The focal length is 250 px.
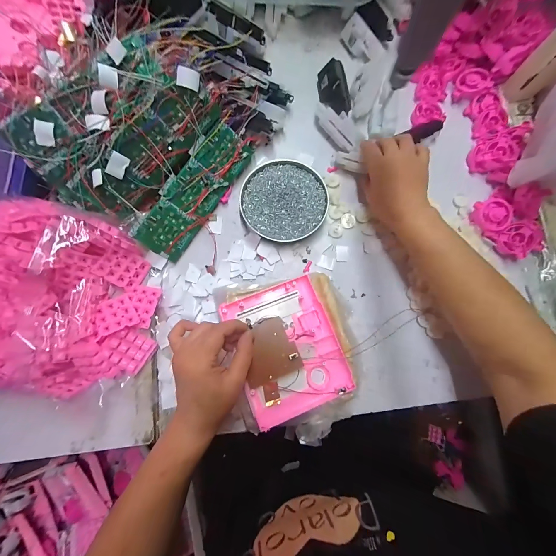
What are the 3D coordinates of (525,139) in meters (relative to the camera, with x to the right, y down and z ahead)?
(0.395, -0.222, 0.406)

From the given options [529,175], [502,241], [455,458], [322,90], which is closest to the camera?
[529,175]

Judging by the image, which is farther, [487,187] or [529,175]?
[487,187]

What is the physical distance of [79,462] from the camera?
55.9cm

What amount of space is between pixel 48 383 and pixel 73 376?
24 mm

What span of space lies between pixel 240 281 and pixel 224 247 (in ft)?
0.197

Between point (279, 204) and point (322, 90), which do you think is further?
point (322, 90)

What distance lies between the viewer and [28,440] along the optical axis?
346 millimetres

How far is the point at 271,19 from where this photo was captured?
47.0 cm

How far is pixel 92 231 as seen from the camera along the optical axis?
314 mm

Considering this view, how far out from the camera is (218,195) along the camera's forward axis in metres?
0.402

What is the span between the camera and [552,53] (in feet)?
1.202

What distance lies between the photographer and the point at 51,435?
13.50 inches

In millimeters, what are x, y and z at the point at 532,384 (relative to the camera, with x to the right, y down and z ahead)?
(247, 103, 247)

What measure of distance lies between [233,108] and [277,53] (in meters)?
0.191

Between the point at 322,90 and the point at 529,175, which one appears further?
the point at 322,90

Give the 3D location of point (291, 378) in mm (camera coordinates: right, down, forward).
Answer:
(17, 132, 334)

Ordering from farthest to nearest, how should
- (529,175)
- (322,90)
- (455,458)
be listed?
(455,458), (322,90), (529,175)

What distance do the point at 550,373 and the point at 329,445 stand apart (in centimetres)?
52.7

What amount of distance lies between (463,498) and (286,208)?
3.504 feet

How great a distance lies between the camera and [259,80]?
39.6cm

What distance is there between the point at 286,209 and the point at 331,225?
0.252 feet

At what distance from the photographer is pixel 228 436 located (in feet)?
1.337
